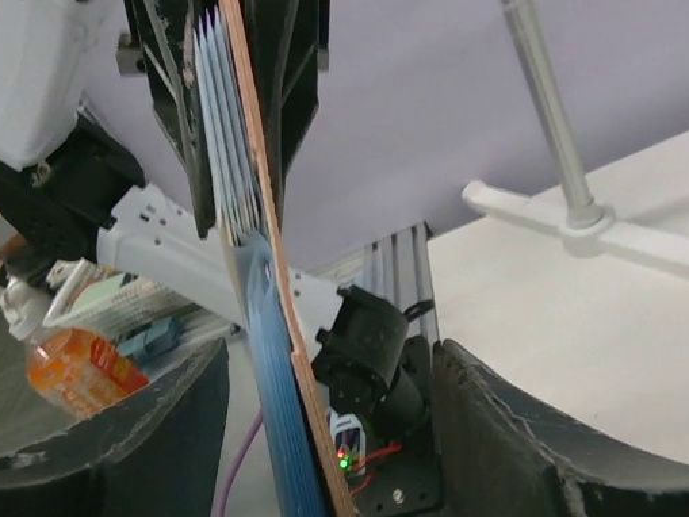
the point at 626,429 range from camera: 44.5 centimeters
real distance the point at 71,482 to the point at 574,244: 60.0 centimeters
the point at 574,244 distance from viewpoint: 59.9 centimeters
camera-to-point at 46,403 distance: 281.0 centimeters
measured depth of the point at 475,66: 67.0 centimeters
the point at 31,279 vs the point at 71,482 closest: the point at 71,482
